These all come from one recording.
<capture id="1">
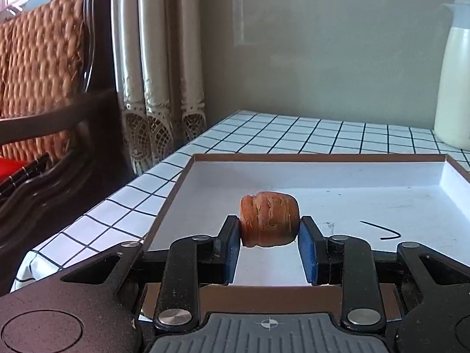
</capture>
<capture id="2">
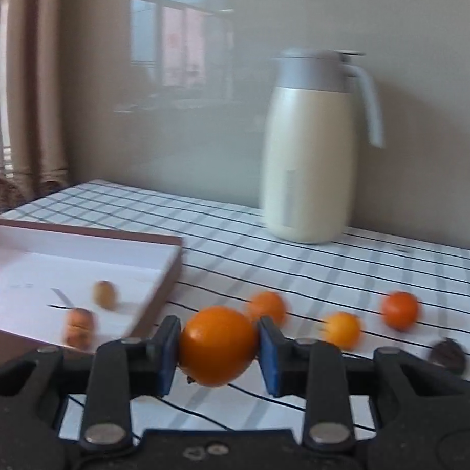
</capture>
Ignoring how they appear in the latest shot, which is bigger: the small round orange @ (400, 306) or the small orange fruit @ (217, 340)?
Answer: small round orange
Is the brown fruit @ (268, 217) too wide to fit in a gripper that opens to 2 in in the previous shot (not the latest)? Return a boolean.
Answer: False
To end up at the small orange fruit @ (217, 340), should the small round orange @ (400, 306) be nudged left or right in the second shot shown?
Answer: left
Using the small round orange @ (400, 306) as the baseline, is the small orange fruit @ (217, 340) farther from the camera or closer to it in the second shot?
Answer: closer
